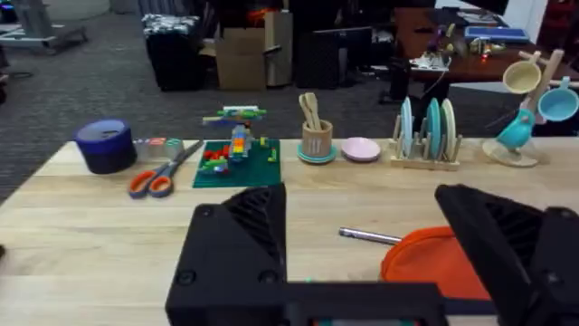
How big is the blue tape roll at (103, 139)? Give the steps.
Physical size: about 11.0 cm
Edges: (99, 120), (112, 172)
Size in pixels = sqrt((112 - 99)^2 + (172 - 120)^2) = 54 px
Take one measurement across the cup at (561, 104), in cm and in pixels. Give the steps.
Physical size: about 5.8 cm
Edges: (550, 91), (572, 116)
Size in pixels = sqrt((572 - 550)^2 + (116 - 91)^2) = 33 px
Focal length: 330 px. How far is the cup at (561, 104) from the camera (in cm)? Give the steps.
Depth = focal length * physical size / size in pixels = 330 * 5.8 / 33 = 58.0 cm
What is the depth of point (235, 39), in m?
3.033
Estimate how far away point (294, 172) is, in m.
0.634
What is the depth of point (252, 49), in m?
3.069
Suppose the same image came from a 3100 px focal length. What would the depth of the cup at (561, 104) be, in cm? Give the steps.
Depth = focal length * physical size / size in pixels = 3100 * 5.8 / 33 = 544.8 cm
